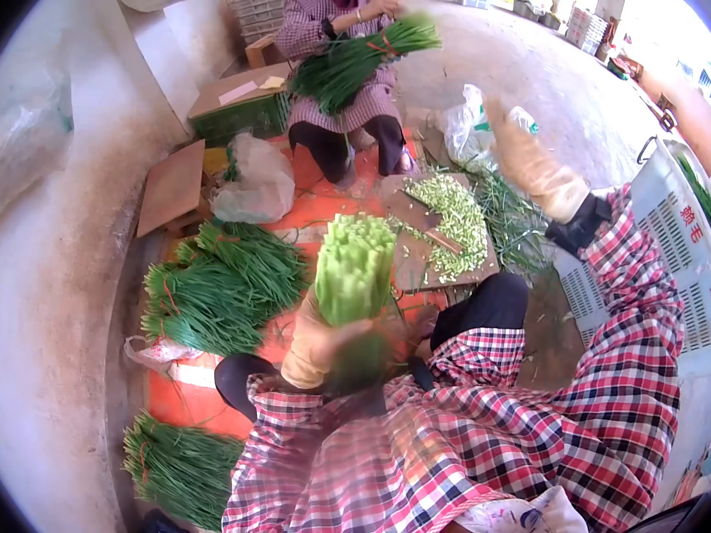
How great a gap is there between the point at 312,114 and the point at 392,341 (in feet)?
2.464

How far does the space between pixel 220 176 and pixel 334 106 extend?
28.23 inches

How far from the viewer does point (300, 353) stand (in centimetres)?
33.8

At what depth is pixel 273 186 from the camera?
100.6 centimetres

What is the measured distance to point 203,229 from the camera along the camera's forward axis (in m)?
0.939

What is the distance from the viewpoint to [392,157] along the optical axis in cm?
98.7

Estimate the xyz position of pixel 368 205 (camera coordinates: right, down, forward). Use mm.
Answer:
(51, -240, 1054)

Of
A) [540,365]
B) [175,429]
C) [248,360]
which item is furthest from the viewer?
[540,365]

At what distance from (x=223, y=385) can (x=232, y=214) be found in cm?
71.5

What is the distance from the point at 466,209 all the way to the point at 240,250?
2.502 ft

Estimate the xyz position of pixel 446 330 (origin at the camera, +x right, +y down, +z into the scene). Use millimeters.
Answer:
(217, 154, 618)

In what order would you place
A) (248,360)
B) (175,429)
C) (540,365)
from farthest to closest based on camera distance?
1. (540,365)
2. (175,429)
3. (248,360)

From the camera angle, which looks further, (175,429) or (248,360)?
(175,429)

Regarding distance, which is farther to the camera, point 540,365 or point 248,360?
point 540,365

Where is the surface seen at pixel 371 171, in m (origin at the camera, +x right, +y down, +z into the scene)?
(0.066, -0.398, 1.105)

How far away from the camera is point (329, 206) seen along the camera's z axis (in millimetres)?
1047

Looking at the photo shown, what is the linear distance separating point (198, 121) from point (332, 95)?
870 millimetres

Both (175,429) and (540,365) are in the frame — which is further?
(540,365)

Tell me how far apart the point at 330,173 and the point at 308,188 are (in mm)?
120

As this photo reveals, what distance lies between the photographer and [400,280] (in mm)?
771

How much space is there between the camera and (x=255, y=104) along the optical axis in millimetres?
1103

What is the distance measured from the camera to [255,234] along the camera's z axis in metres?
0.975

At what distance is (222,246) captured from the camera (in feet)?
2.972
